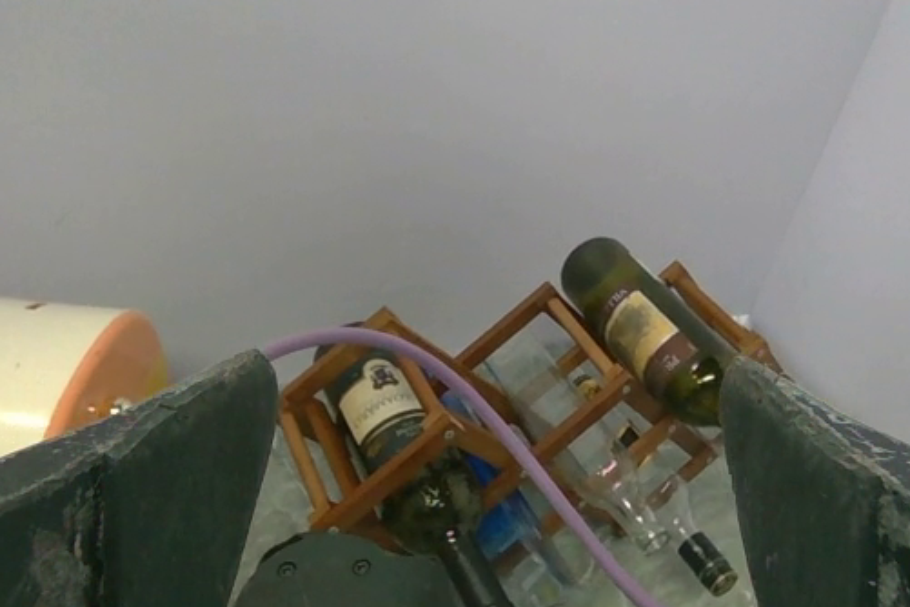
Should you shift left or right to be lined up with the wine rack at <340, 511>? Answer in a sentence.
Relative to my fingers, the wine rack at <340, 511> is on my left.
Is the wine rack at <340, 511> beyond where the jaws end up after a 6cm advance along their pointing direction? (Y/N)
Y
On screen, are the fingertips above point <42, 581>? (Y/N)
Y.
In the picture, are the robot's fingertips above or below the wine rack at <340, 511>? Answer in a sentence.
In the picture, the robot's fingertips are above the wine rack at <340, 511>.
